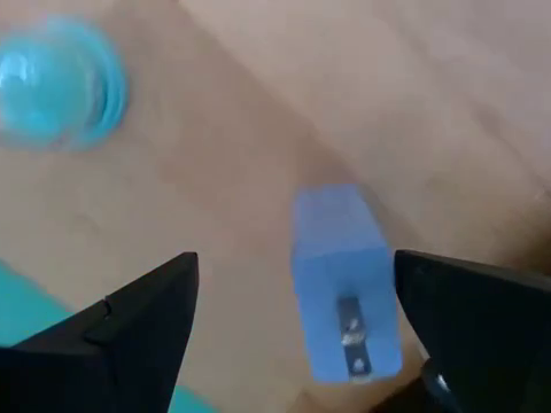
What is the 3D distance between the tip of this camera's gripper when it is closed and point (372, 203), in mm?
57

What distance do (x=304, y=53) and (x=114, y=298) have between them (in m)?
0.103

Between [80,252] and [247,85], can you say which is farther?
[80,252]

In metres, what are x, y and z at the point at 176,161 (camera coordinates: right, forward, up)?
(-0.040, 0.149, 0.018)

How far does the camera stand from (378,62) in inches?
5.24

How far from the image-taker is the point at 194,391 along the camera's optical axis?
0.194 m

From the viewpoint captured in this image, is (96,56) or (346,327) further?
(96,56)

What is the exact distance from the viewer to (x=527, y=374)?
6.2 cm

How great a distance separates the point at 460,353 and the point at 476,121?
94 millimetres

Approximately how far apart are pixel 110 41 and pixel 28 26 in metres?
0.031

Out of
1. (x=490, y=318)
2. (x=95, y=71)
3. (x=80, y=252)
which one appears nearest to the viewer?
(x=490, y=318)

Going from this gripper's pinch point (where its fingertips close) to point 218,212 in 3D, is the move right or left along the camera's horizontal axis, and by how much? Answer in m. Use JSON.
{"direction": "left", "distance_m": 0.032}

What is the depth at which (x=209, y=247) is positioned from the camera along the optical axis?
162mm

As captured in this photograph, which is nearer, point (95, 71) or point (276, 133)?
point (95, 71)

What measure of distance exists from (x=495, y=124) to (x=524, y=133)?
1.2cm

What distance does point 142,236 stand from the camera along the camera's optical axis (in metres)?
0.162

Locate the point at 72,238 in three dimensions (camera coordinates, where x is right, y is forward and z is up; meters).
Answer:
(-0.090, 0.163, -0.014)

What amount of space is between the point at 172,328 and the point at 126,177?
8.7 centimetres

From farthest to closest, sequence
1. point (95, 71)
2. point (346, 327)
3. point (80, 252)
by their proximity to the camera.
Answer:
1. point (80, 252)
2. point (95, 71)
3. point (346, 327)

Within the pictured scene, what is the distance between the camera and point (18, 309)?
0.585 feet

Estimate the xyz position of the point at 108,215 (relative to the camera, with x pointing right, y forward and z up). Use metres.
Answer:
(-0.072, 0.158, -0.004)

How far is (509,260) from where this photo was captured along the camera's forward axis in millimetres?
159

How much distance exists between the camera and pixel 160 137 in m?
0.145

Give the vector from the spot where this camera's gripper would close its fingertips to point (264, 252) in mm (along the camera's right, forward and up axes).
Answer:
(-13, 53, -2)

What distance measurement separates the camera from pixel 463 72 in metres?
0.133

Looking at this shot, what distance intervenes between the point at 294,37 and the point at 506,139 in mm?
88

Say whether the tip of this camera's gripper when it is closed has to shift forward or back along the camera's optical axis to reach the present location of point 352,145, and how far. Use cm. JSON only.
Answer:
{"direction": "forward", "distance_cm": 3.5}
